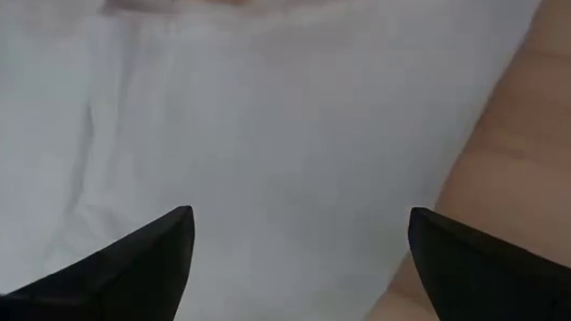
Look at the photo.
Which one's further back, the spot at (140, 214) or the spot at (497, 39)? Reply in plain English.
=> The spot at (140, 214) sits farther back.
From the camera, how far is the spot at (59, 145) in centimeters? Reply in plain English.
=> It's about 22.1 cm away.
Which has the larger distance to the camera, the spot at (495, 77) or the spot at (116, 229)? Reply in plain English.
=> The spot at (116, 229).
Depth to the spot at (336, 66), please. Give it in centimeters. Reply in plain English.
=> 15.0 cm, roughly.
